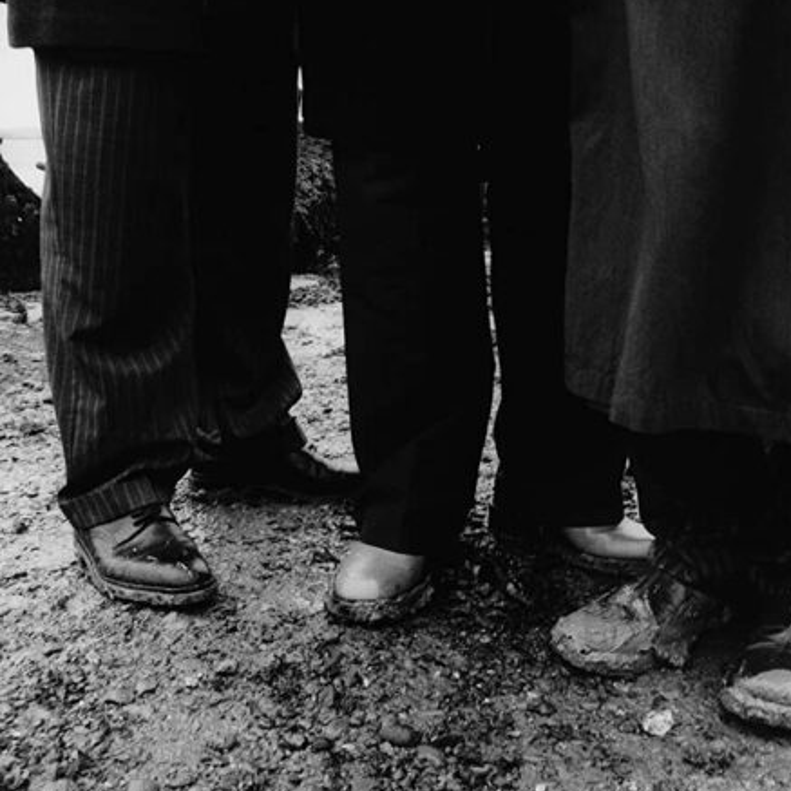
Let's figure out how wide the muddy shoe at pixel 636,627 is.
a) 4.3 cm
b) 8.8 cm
b

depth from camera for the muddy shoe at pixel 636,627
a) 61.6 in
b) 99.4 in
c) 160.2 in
a

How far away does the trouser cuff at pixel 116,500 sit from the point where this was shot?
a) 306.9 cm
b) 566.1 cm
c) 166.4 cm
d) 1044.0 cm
c

